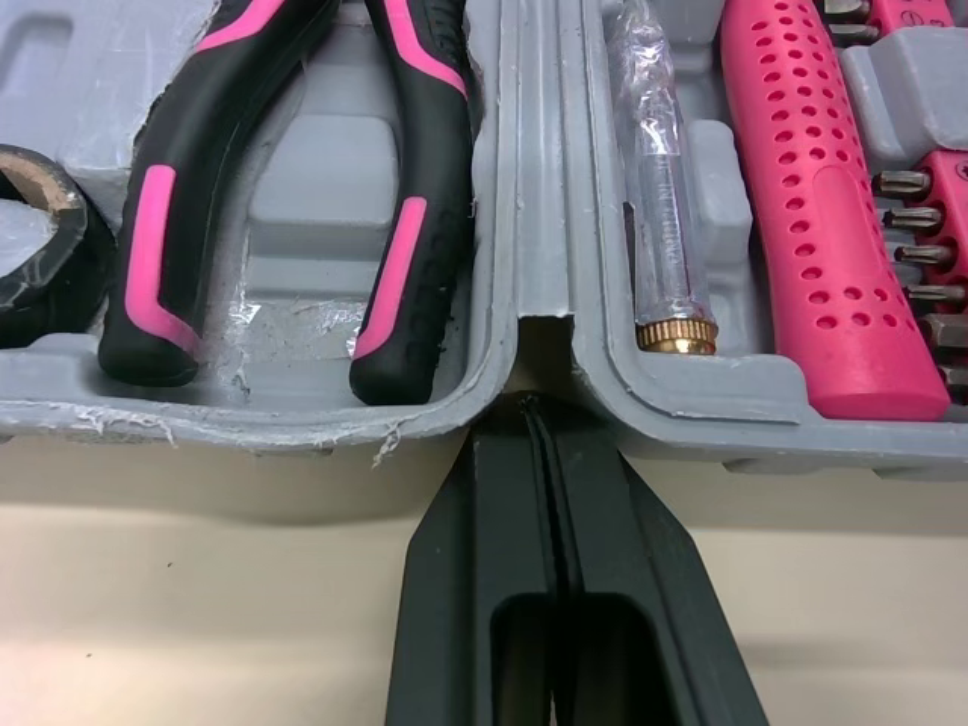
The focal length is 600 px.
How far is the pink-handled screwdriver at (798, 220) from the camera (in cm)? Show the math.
Physical size: about 2.0 cm
Endpoints: (759, 234), (872, 196)
Size in the image = sqrt((872 - 759)^2 + (234 - 196)^2) = 119 px
Distance from the camera = focal length * physical size / size in the image = 600 * 2.0 / 119 = 10.1 cm
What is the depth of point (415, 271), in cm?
8.7
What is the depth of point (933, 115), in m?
0.11
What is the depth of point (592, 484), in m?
0.07
